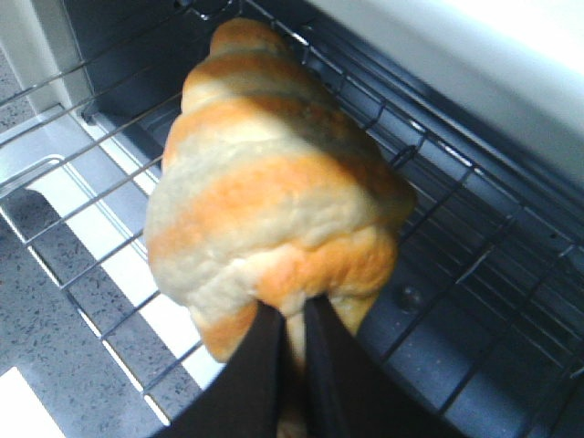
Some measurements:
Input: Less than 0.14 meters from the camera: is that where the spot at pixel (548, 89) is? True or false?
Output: true
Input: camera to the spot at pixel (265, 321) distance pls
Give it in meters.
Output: 0.099
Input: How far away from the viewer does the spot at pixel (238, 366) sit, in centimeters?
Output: 8.1
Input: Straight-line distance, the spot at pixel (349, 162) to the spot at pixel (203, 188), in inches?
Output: 1.5
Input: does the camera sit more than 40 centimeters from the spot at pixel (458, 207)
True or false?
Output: false
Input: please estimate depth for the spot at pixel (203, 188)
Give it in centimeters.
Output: 11.1
